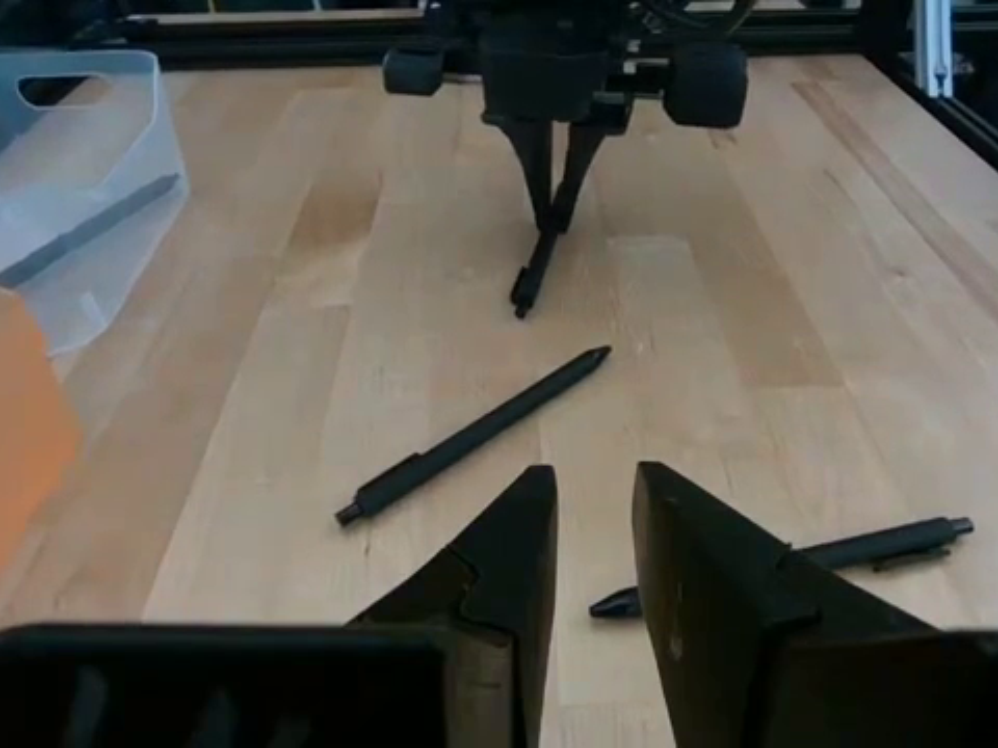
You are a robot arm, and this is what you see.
[request] Where does the black pen at (x=421, y=468) sit, left or right, with respect to the gripper?
[reply] Left
[request] Robot, how far forward along the tool axis is the black pen at (x=421, y=468) from your fingertips?
[reply] 134 mm
